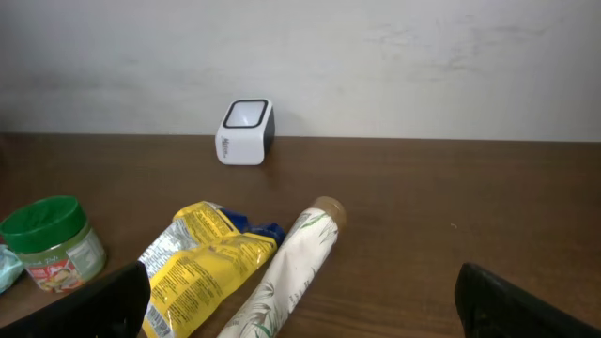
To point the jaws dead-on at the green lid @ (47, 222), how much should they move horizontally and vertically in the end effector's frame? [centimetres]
left: 25.1 and down: 10.3

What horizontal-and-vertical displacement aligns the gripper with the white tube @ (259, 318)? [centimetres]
left: 2.8 and down: 12.0

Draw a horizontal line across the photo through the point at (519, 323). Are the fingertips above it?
yes

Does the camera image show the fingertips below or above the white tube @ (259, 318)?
above

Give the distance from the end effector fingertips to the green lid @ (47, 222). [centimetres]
32.4

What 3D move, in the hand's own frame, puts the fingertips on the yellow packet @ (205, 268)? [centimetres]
left: 9.2, down: 14.3 and forward: 15.8

